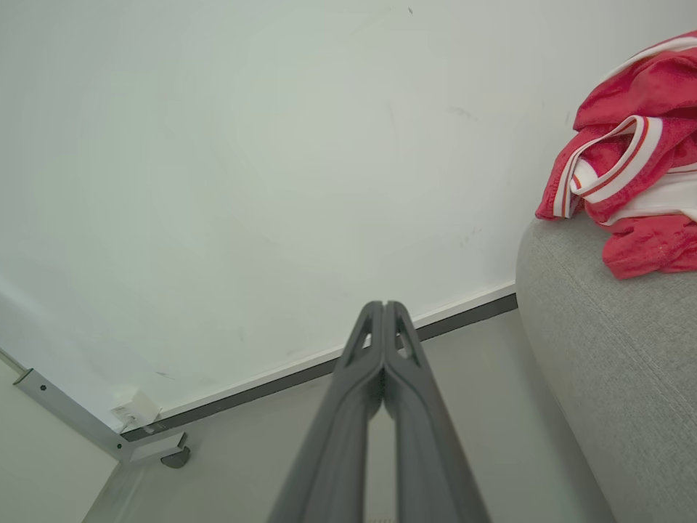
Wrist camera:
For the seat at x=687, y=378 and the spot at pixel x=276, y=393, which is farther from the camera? The spot at pixel x=276, y=393.
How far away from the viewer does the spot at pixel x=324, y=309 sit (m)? 0.809 m.
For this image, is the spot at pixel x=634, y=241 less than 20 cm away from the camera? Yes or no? No.
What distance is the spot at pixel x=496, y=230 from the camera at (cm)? 68.2 cm.
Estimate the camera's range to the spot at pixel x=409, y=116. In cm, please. 60.3 cm.
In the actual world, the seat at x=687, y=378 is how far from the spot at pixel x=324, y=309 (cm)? 67.8 cm.
